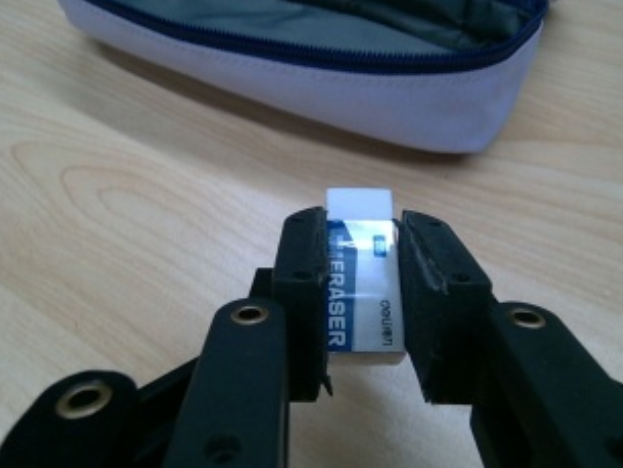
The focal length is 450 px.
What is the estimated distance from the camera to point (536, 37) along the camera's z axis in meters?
0.167

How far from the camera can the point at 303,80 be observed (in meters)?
0.154

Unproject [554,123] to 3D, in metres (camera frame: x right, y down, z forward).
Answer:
(0.109, -0.050, 0.194)

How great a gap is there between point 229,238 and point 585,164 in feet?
0.481

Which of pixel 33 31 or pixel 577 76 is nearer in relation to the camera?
pixel 577 76

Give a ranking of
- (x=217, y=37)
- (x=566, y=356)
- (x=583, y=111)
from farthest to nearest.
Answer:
1. (x=583, y=111)
2. (x=217, y=37)
3. (x=566, y=356)

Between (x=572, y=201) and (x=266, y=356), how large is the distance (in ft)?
0.500

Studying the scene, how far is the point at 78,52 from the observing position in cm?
23.4

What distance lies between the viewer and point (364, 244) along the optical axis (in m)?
0.099

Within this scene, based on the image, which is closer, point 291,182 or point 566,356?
point 566,356

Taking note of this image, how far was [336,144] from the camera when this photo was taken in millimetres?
188

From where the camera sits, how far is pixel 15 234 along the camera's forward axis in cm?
16.2

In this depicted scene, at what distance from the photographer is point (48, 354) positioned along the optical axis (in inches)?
5.29

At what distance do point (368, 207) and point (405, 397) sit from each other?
0.057 metres

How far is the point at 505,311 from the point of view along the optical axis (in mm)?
71

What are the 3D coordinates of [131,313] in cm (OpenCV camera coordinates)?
(-5.7, 2.5, 14.2)

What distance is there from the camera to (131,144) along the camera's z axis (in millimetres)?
190

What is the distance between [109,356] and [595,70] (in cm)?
25.2

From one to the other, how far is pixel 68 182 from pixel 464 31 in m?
0.194

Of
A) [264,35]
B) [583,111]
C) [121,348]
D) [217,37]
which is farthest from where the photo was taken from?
[264,35]

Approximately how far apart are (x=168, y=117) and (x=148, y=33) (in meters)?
0.037

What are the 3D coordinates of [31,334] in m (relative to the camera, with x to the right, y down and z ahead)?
(-0.086, 0.031, 0.139)

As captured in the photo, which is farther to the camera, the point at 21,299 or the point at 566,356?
the point at 21,299
